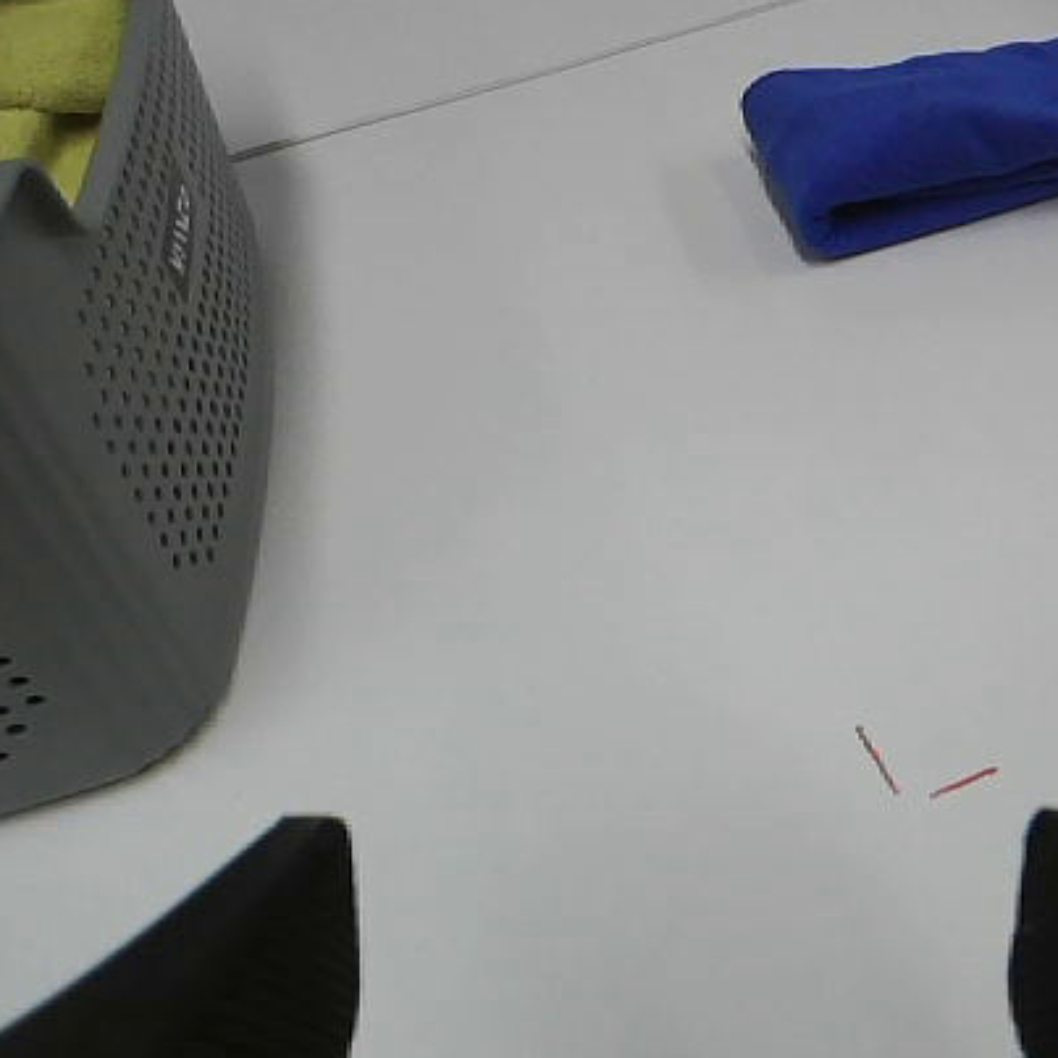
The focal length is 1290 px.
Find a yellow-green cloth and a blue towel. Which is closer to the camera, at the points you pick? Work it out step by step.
Yellow-green cloth: at (30, 72), depth ≈ 46.2 cm
Blue towel: at (964, 137), depth ≈ 55.8 cm
Compare the depths: 46.2 < 55.8
Closer to the camera: yellow-green cloth
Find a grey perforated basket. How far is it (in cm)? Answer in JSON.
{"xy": [45, 494], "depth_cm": 34.0}
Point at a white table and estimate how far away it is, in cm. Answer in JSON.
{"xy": [639, 518], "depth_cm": 49.2}
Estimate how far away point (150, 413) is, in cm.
40.3
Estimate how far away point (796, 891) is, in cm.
38.9
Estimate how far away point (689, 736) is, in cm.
42.7
